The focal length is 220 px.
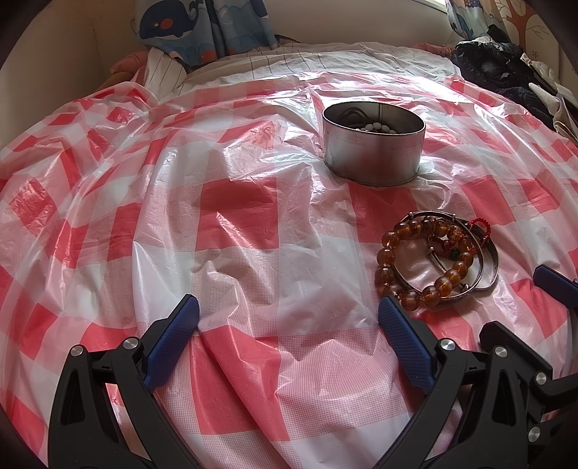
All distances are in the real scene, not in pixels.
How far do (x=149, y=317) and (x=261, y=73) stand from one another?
0.686 meters

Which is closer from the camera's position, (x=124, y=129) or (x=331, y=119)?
(x=331, y=119)

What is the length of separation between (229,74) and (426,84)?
572mm

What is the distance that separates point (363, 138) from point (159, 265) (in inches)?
6.51

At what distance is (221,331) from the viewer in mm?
97

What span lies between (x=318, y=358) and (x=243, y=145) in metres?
0.175

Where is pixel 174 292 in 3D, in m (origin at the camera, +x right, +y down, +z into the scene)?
(-0.063, 0.032, 0.111)

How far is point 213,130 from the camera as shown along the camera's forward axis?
22.5 centimetres

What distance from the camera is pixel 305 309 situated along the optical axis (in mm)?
107

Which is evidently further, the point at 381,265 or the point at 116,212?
the point at 116,212

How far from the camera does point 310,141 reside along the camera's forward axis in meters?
0.213

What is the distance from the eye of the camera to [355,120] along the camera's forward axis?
0.213 meters

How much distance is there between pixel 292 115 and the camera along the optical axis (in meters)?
0.237

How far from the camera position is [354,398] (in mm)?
68

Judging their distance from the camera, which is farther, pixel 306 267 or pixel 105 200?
pixel 105 200

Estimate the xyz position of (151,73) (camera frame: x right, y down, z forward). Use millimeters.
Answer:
(-384, -458, 418)

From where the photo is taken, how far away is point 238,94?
0.370 m

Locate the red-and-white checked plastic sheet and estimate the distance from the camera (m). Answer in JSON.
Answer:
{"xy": [238, 223], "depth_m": 0.141}
